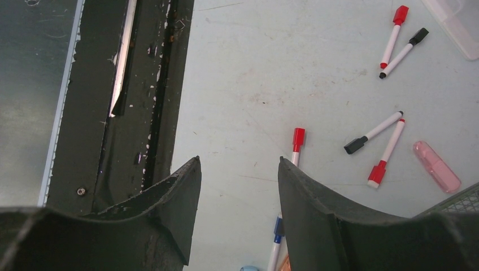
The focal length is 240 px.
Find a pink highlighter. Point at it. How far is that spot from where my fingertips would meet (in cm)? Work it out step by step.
Where the fingertips would meet: pixel (238, 163), depth ≈ 14.9 cm
Pink highlighter: pixel (444, 177), depth ≈ 34.5 cm
Ahead = object depth − fingertip depth = 34.5 − 14.9 = 19.6 cm
Right of the fingertips ≈ 29.3 cm
Down from the fingertips ≈ 4.3 cm
Total distance = √(ahead² + right² + down²) = √(19.6² + 29.3² + 4.3²) = 35.5 cm
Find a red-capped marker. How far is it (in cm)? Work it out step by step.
Location: (378, 171)
Opposite edges: (371, 186), (404, 120)
Apparent size = √((404 − 371)² + (186 − 120)²) = 74 px
Real size ≈ 11.1 cm
Depth = focal length × real size ÷ apparent size = 240 × 11.1 ÷ 74 = 36.0 cm
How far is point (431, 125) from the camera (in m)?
0.37
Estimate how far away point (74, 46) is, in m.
0.34
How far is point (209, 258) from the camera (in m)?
0.32
